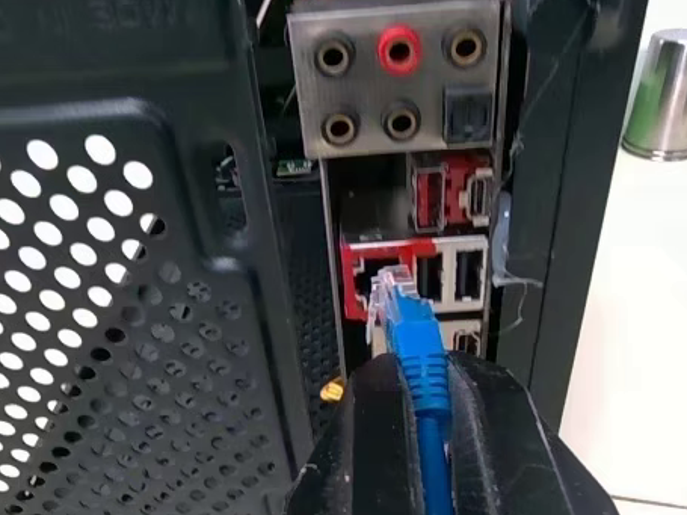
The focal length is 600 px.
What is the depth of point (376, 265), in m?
0.133
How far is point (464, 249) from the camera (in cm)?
13.2
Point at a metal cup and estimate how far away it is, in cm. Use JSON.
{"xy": [671, 92], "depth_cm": 43.3}
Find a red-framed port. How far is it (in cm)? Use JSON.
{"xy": [373, 277], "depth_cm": 13.5}
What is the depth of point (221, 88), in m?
0.105
